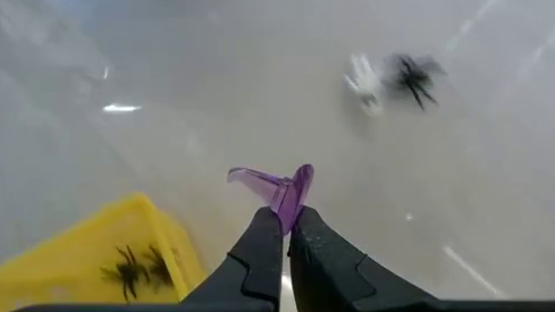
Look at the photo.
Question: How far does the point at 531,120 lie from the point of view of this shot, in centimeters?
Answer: 20.7 cm.

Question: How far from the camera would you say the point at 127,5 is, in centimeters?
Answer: 26.4 cm.

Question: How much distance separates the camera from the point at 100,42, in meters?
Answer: 0.263 m.

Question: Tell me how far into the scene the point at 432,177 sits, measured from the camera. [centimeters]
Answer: 21.1 cm.

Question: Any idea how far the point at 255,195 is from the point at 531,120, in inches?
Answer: 6.2 in.

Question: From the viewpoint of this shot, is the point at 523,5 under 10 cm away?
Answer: No.

